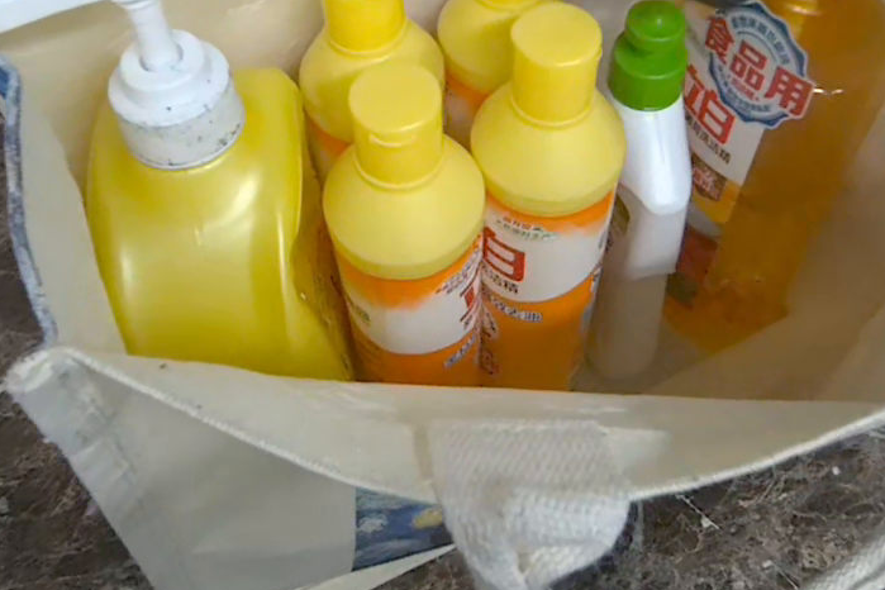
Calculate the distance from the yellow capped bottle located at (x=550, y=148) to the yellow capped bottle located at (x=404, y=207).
I get 0.051 meters.
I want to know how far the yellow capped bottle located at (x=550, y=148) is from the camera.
I'd estimate 0.276 meters.
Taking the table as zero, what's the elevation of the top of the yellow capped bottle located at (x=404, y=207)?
It reaches 0.239 meters.
